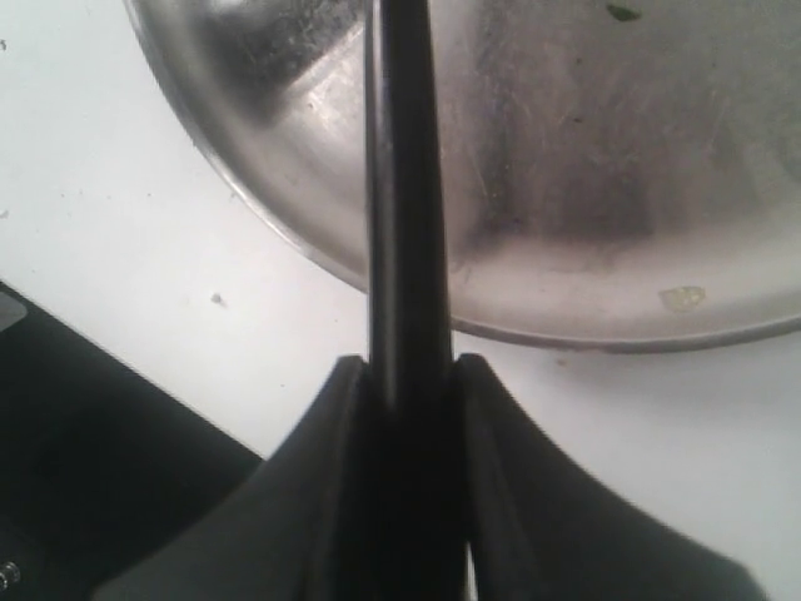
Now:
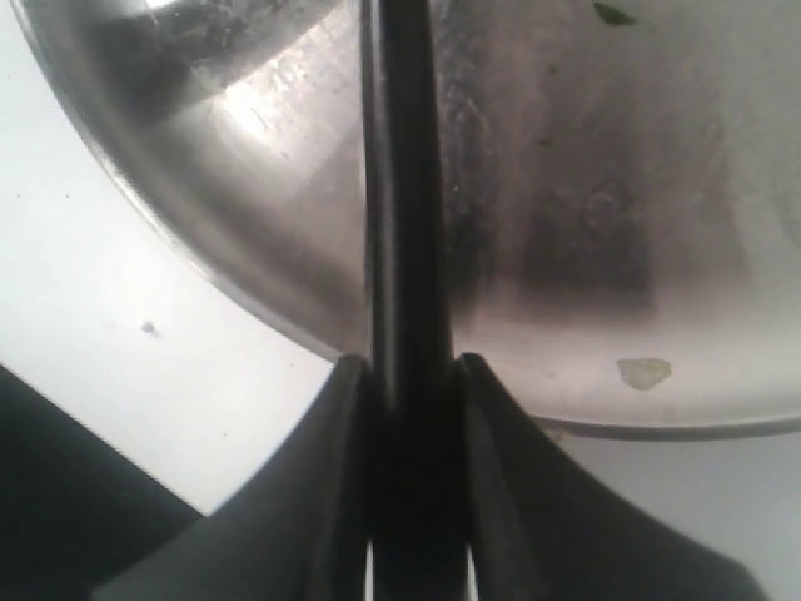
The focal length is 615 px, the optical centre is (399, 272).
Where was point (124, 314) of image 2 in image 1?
[196, 292]
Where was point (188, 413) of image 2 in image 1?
[250, 371]
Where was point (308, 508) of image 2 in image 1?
on the gripper
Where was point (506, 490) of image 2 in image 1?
on the gripper
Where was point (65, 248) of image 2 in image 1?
[147, 240]
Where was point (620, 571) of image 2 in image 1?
on the gripper
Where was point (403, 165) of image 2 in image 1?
moved
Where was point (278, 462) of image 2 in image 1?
on the gripper
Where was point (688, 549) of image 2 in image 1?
on the gripper
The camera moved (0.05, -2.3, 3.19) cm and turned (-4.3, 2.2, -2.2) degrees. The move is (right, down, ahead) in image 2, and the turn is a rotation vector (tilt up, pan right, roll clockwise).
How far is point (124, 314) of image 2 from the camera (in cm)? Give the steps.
In image 1: (196, 292)
Lens distortion: small
Without the rotation = (196, 292) rotated by (4.3, -2.2, 2.2) degrees = (170, 237)
Shift in y = 237 − 314 = -77 px
Pixels from centre = 237 − 272 = -35 px
Depth = (focal length × move down − pixels from centre × move ahead) / shift = (615 × (-2.3) − (-35) × 3.19) / (-77) = (-1414.5 − (-111.65)) / (-77) = -1302.85 / (-77) = 16.9 cm
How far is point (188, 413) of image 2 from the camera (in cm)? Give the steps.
In image 1: (250, 371)
Lens distortion: small
Without the rotation = (250, 371) rotated by (4.3, -2.2, 2.2) degrees = (223, 319)
Shift in y = 319 − 413 = -94 px
Pixels from centre = 319 − 272 = 47 px
Depth = (focal length × move down − pixels from centre × move ahead) / shift = (615 × (-2.3) − 47 × 3.19) / (-94) = (-1414.5 − 149.93) / (-94) = -1564.43 / (-94) = 16.6 cm
